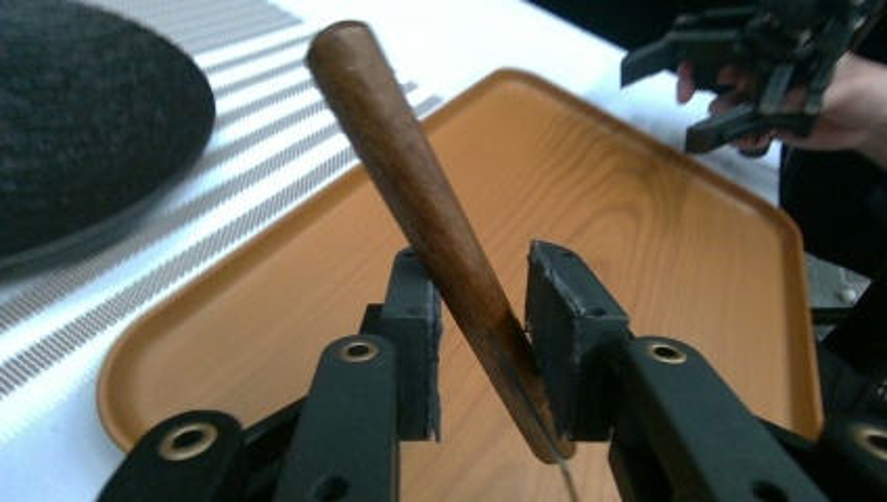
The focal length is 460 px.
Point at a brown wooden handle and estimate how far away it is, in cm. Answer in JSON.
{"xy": [356, 78], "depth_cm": 6.8}
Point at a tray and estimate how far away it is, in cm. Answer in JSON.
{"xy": [565, 180], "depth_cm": 31.5}
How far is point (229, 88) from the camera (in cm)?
28.6
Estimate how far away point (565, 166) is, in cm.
32.7
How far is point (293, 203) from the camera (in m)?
0.237
